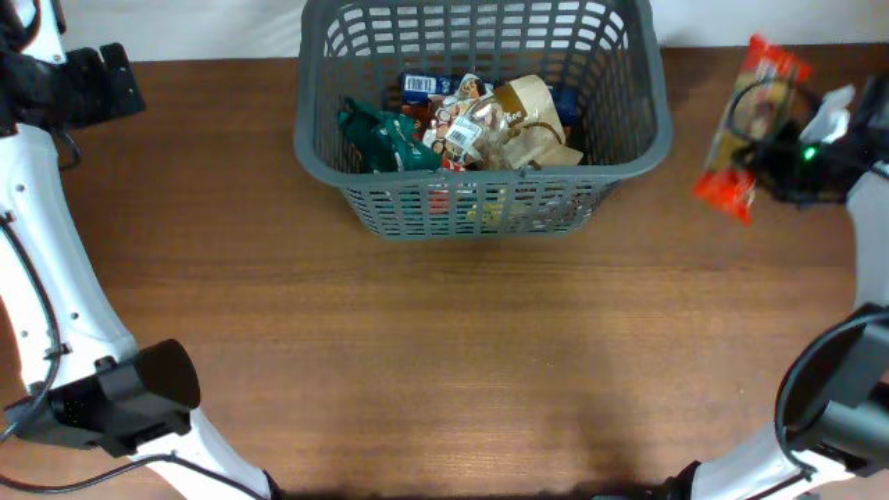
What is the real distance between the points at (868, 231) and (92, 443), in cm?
67.1
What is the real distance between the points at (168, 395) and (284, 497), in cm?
28.1
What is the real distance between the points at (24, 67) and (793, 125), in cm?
76.0
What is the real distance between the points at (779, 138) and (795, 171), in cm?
4.4
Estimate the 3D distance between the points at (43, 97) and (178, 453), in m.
0.31
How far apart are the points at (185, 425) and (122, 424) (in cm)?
4.7
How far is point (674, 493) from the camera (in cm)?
70.2
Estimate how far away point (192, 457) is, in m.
0.56
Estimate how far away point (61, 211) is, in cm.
46.2
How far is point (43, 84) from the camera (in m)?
0.48
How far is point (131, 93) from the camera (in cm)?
62.6
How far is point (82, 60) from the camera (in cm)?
59.4
